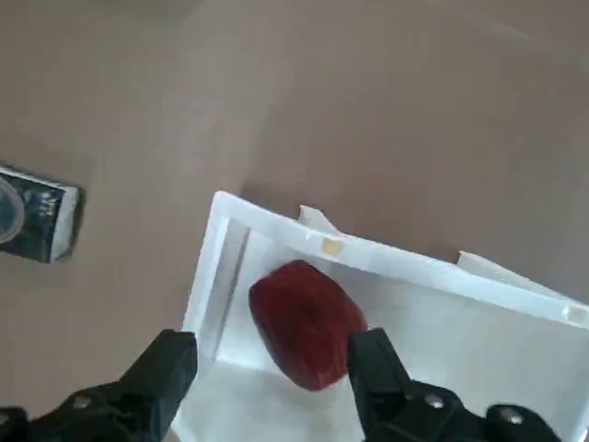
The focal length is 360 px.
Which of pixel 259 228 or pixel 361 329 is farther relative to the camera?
pixel 361 329

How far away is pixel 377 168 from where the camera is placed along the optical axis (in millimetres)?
271

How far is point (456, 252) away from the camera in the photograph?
0.941 feet

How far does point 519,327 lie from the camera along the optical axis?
0.253 meters

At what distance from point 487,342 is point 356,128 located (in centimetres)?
19.8

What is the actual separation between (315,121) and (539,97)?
0.174 m

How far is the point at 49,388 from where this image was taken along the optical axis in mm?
282

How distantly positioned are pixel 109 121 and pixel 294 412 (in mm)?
248

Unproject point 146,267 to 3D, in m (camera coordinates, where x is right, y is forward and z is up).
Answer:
(-0.115, 0.272, -0.033)

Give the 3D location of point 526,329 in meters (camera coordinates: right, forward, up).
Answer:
(0.160, 0.246, -0.073)

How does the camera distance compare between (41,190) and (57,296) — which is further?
(57,296)

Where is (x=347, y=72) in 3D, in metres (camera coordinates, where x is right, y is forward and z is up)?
(0.036, 0.258, 0.111)

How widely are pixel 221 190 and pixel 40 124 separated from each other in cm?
13.3

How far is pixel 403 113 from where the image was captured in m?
0.266

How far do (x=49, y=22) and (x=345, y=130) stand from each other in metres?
0.215

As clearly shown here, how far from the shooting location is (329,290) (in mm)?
226

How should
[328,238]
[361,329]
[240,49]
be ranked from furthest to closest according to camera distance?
[240,49], [361,329], [328,238]

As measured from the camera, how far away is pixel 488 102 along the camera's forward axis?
0.881ft

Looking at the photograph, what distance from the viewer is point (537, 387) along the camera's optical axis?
0.743ft

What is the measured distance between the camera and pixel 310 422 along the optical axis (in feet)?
0.831

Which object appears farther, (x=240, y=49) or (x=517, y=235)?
(x=517, y=235)

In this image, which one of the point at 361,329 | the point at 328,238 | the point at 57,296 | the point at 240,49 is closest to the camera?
the point at 328,238

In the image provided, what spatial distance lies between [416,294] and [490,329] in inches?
2.52
